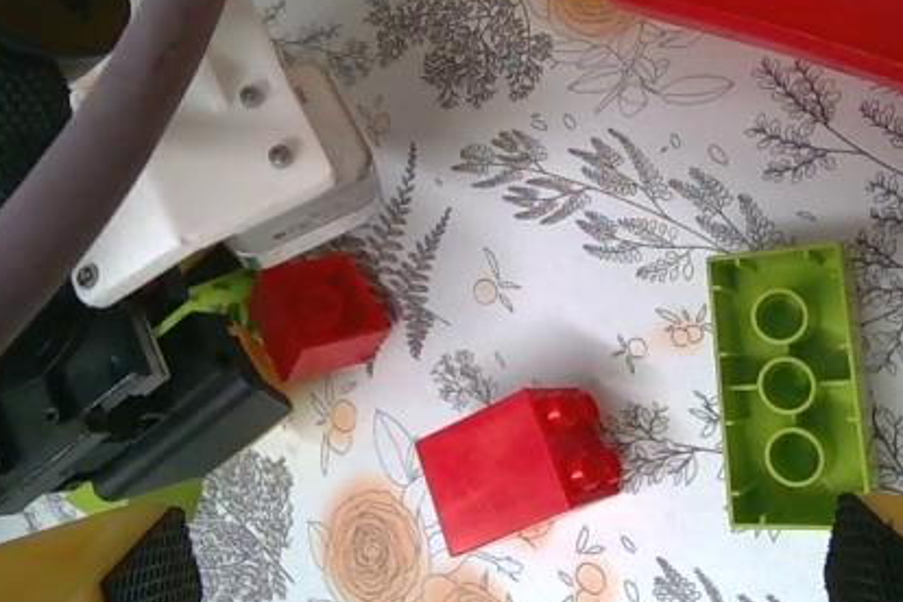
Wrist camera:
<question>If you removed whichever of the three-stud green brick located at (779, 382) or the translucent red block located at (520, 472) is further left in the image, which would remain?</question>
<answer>The three-stud green brick</answer>
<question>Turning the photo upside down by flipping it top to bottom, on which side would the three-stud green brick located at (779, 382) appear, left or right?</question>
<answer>Right</answer>
